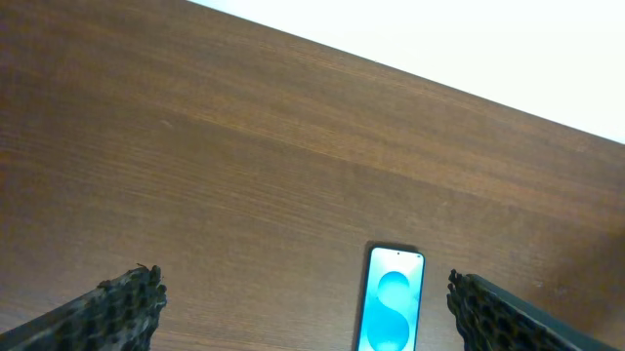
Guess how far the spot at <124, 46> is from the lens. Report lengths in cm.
38.9

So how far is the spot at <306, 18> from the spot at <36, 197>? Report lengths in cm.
37.7

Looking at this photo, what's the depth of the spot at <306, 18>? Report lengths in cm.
39.7

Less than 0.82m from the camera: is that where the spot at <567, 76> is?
Yes

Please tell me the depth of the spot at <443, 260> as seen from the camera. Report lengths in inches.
17.1

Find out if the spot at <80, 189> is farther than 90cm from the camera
No

